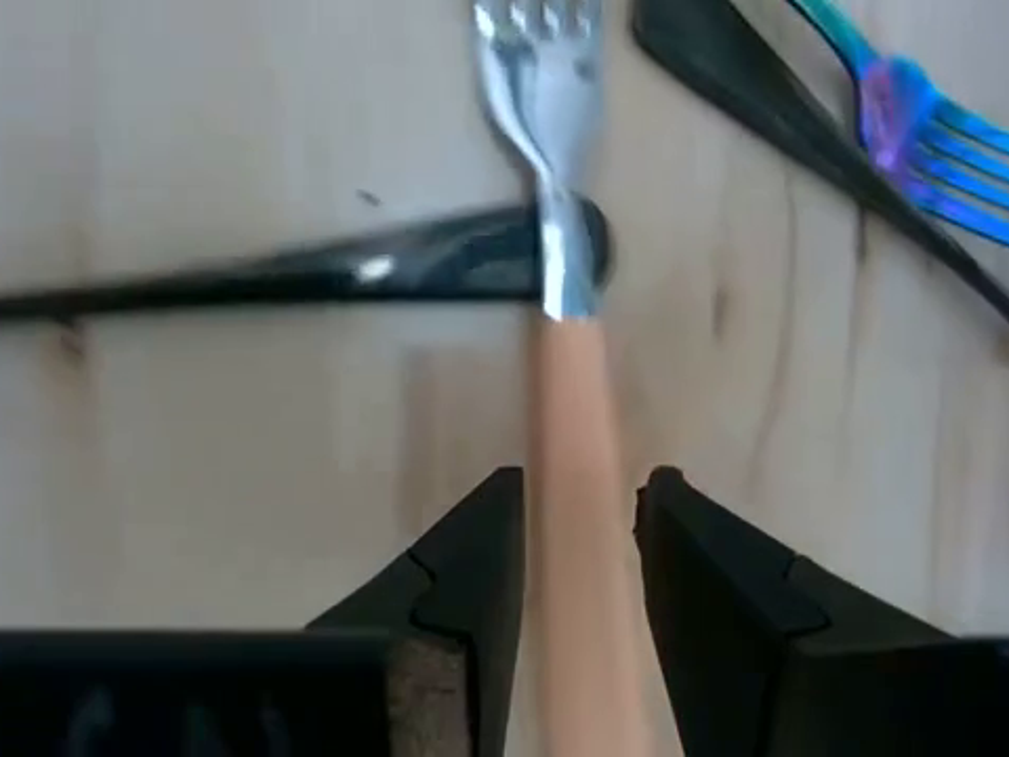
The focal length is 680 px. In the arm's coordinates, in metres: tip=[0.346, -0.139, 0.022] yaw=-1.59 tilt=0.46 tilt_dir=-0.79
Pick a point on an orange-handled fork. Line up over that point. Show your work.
Orange-handled fork: at (562, 400)
Spot straight below the gripper: (532, 475)
Error right in the picture ≈ 0.005 m
Error up in the picture ≈ 0.014 m
Picture right, in the arm's axes = (cos(yaw), sin(yaw)) = (cos(-1.59), sin(-1.59)) = (-0.019, -1.000)
Picture up, in the arm's axes = (-sin(yaw), cos(yaw)) = (1.000, -0.019)
Move = error right · picture right + error up · picture up = 0.005 · (-0.019, -1.000) + 0.014 · (1.000, -0.019) = (0.014, -0.005) m
New position = tip + move = (0.346, -0.139) + (0.014, -0.005) = (0.360, -0.144) m
Distance to move = √(0.014² + (-0.005)²) = 0.015 m
Lined up before moving (within 0.02 m)? 0.015 < 0.02, so yes
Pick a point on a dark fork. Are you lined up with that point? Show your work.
Dark fork: at (213, 278)
Spot straight below the gripper: (532, 475)
Error right in the picture ≈ -0.056 m
Error up in the picture ≈ 0.035 m
Picture right, in the arm's axes = (cos(yaw), sin(yaw)) = (cos(-1.59), sin(-1.59)) = (-0.019, -1.000)
Picture up, in the arm's axes = (-sin(yaw), cos(yaw)) = (1.000, -0.019)
Move = error right · picture right + error up · picture up = -0.056 · (-0.019, -1.000) + 0.035 · (1.000, -0.019) = (0.036, 0.055) m
New position = tip + move = (0.346, -0.139) + (0.036, 0.055) = (0.382, -0.084) m
Distance to move = √(0.036² + 0.055²) = 0.066 m
Lined up (within 0.02 m)? 0.066 ≥ 0.02, so no
